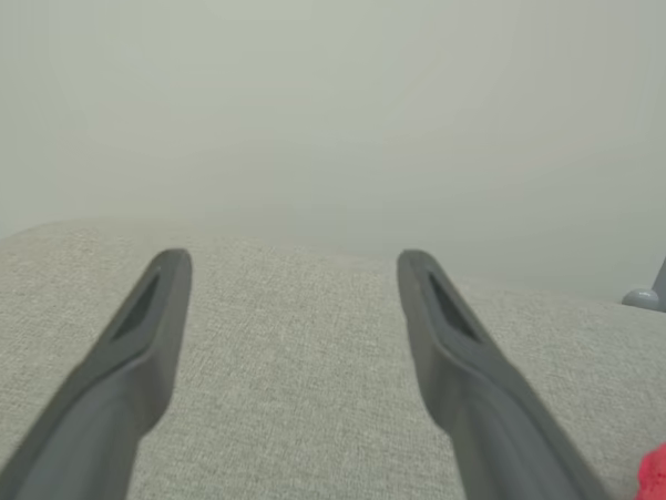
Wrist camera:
How far into the scene is point (364, 106), counting from the camera?
[A] 465 millimeters
[B] 655 millimeters
[B] 655 millimeters
Could you estimate how far point (96, 12) is from the camera?
[A] 355 millimeters
[B] 675 millimeters
[B] 675 millimeters
distance camera point (365, 439)
[A] 467 millimeters
[B] 253 millimeters
[C] 137 millimeters
[D] 74 millimeters
[B] 253 millimeters
How far is point (55, 296) from me, looking through this camera?
[A] 170 millimeters
[B] 1280 millimeters
[C] 334 millimeters
[D] 653 millimeters
[C] 334 millimeters
Does point (634, 265) fall at a range of less than 2000 millimeters from the camera?
[A] No
[B] Yes
[B] Yes
Measure how far point (337, 1) and point (96, 12) are from each other.
[A] 319 millimeters
[B] 151 millimeters
[C] 1420 millimeters
[D] 673 millimeters
[A] 319 millimeters
